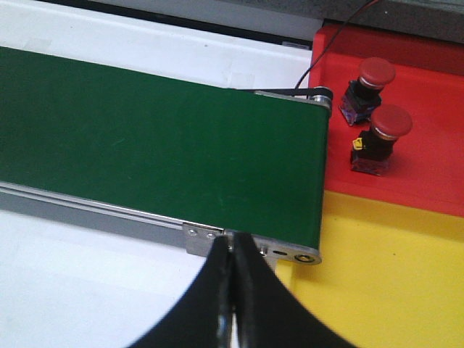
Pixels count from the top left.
(1) side-to-side offset of the yellow tray at pixel [386, 288] from fingertips
Measure in centimeters.
Solution: 14.0 right
(2) I need the distance from the fingertips to the red button at pixel [375, 70]. Measure in centimeters. Leave out the unit.
Solution: 32.7
(3) To center the gripper on the red tray at pixel [424, 177], go left or right?
Solution: right
(4) How much more forward travel do the fingers need to be level with the yellow tray at pixel [386, 288]? Measure in centimeters. Leave out the unit.
Solution: 17.5
